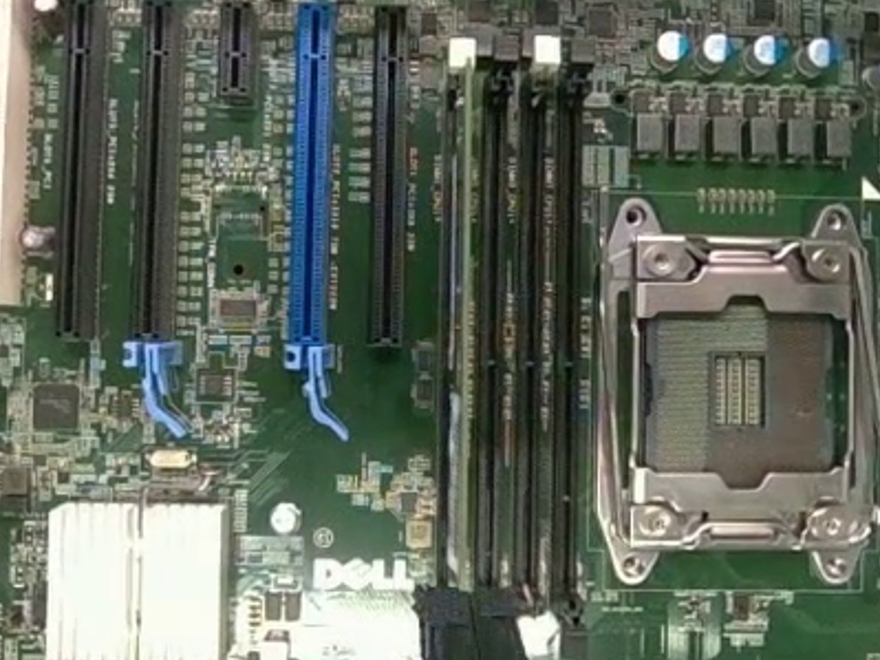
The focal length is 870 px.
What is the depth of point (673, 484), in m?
0.230
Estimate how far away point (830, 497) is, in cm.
23.1
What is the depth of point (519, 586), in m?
0.229
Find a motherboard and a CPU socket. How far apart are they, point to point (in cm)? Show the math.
Motherboard: pixel (548, 228), depth ≈ 23.5 cm
CPU socket: pixel (744, 438), depth ≈ 23.3 cm
Offset across the image ≈ 7.7 cm
Depth offset = 23.5 - 23.3 = 0.2 cm
Distance = √(offset across the image² + depth offset²) = √(7.7² + 0.2²) = 7.7 cm
